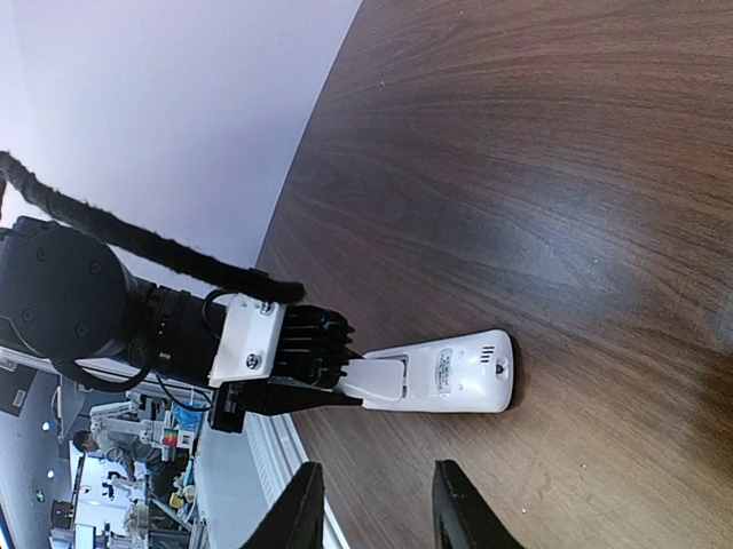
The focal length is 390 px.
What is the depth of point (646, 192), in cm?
15.3
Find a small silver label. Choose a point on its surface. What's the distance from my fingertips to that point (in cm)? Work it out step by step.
Where the fingertips would meet: at (378, 479), depth ≈ 9.2 cm
Small silver label: at (443, 371), depth ≈ 21.5 cm
Ahead = object depth - fingertip depth = 21.5 - 9.2 = 12.3 cm
Right of the fingertips ≈ 3.9 cm
Down from the fingertips ≈ 0.2 cm
Distance = √(ahead² + right² + down²) = √(12.3² + 3.9² + 0.2²) = 12.9 cm
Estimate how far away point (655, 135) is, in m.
0.15
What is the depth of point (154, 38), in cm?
56.0
